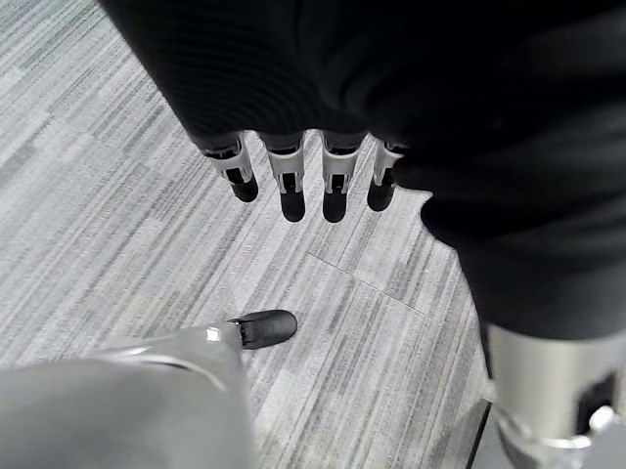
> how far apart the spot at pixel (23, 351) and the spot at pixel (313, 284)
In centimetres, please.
Close to 51.1 centimeters.
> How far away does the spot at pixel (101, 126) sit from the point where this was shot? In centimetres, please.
That's 61.5 centimeters.
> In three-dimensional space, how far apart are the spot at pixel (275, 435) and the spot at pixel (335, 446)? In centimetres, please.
I'd say 11.1 centimeters.
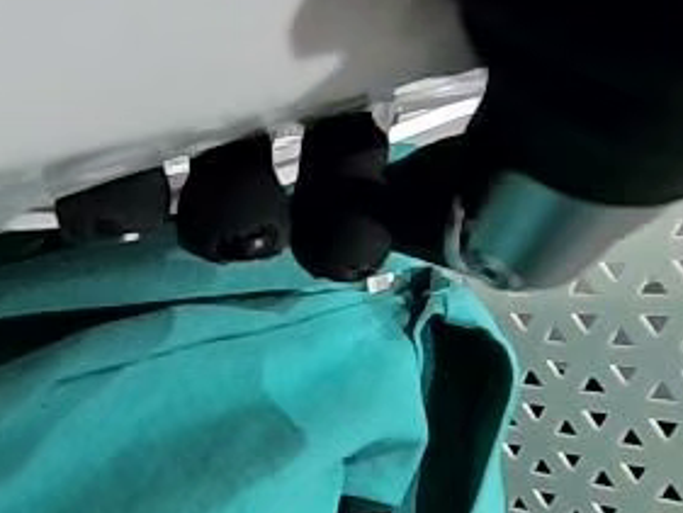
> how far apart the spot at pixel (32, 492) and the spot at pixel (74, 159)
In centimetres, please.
Close to 7.1 centimeters.
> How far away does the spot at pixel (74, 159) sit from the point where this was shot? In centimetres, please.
That's 6.2 centimeters.
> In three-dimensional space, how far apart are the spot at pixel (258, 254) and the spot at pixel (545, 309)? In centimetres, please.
I'd say 16.1 centimeters.
